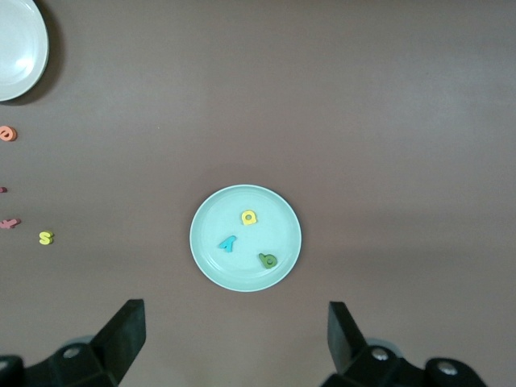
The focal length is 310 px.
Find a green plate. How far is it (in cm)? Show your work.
Position in the image: (242, 272)
Endpoints: (189, 238), (301, 238)
Apparent size = 301 − 189 = 112 px
True size ≈ 20.0 cm
Distance = focal length × true size / apparent size = 310 × 20.0 / 112 = 55.4 cm
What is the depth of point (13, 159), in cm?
55.8
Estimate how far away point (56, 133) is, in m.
0.550
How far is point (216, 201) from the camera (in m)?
0.556
